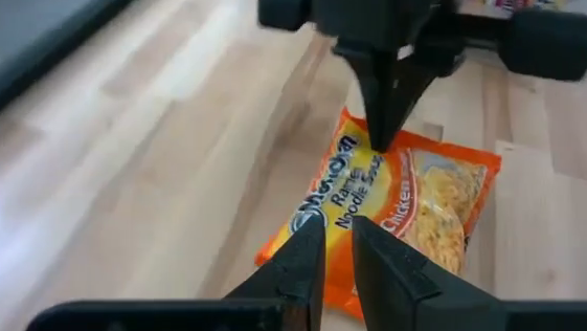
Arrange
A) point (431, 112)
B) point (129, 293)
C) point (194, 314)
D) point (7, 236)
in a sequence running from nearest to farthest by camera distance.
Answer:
point (194, 314) → point (129, 293) → point (7, 236) → point (431, 112)

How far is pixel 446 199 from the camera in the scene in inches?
8.06

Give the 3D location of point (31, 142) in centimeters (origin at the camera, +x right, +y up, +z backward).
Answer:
(-20.9, 1.8, -27.8)

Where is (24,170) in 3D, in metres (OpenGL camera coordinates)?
(-0.203, -0.004, -0.262)

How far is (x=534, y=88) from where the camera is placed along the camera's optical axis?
308mm

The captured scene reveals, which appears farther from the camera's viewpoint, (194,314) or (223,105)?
(223,105)

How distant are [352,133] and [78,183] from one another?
20.4 cm

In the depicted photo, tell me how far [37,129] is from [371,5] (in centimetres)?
28.7

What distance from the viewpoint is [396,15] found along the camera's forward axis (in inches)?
5.36

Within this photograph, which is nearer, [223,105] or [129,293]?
[129,293]

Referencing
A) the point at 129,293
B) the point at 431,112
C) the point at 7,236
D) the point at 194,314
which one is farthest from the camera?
the point at 431,112

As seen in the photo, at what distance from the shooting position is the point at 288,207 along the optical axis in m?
0.24

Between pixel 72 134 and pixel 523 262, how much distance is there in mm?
349

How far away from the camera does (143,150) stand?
0.27 m

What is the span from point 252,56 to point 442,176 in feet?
0.71

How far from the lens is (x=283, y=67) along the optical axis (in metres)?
0.33

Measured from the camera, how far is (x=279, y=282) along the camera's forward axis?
6.3 cm

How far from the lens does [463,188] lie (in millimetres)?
212

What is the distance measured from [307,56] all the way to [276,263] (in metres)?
0.30

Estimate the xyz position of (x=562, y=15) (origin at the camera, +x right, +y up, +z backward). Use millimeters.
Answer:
(123, 69, -149)

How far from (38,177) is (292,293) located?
0.28 meters

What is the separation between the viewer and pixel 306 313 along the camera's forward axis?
5.4cm

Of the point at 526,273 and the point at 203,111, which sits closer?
the point at 526,273
